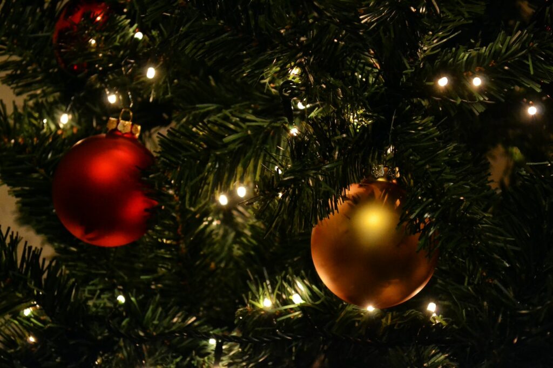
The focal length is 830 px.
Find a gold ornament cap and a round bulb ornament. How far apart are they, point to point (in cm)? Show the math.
Gold ornament cap: at (123, 124), depth ≈ 50.1 cm
Round bulb ornament: at (105, 186), depth ≈ 46.1 cm
Difference across the image ≈ 3.8 cm
Depth difference = 50.1 - 46.1 = 4.0 cm
Total distance = √(difference across the image² + depth difference²) = √(3.8² + 4.0²) = 5.5 cm
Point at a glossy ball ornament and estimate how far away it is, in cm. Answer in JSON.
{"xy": [370, 249], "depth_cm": 40.2}
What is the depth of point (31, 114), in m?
0.538
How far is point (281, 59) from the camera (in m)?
0.385
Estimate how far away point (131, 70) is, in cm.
52.0
